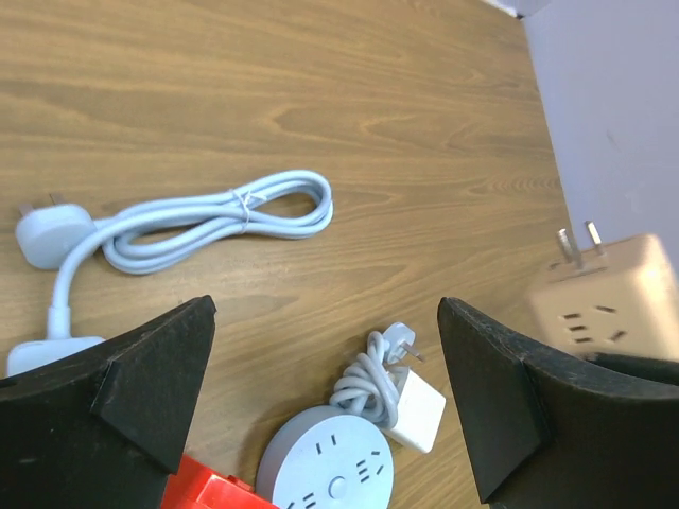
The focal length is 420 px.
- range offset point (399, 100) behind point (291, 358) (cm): 14.0
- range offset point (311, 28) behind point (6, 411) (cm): 33.7
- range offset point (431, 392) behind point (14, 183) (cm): 13.7
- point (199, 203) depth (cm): 27.1
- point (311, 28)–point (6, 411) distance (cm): 41.7
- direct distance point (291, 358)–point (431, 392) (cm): 13.4
